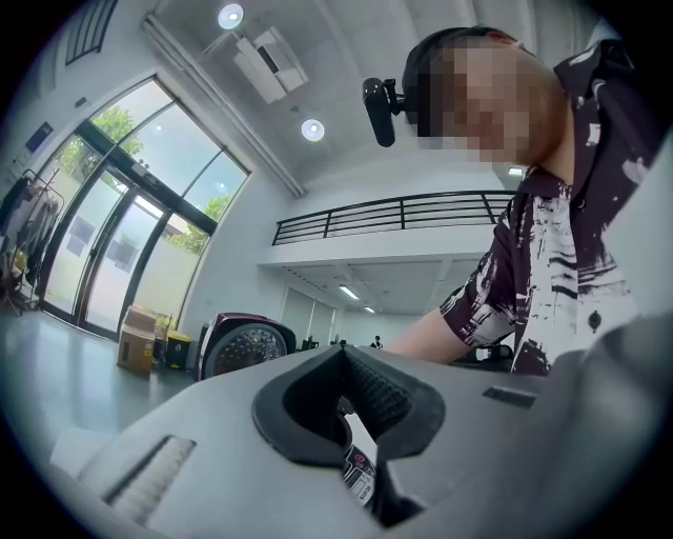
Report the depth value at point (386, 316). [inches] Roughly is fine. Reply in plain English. From the viewpoint of this photo, point (386, 316) is 268 inches away.
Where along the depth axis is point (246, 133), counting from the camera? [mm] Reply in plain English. Along the camera's viewing axis, point (246, 133) is 2760 millimetres out.
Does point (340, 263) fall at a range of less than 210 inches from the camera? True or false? true
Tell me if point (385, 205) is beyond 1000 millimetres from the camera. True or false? true
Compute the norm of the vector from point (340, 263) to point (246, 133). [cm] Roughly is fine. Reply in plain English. Point (340, 263) and point (246, 133) are 381 centimetres apart.
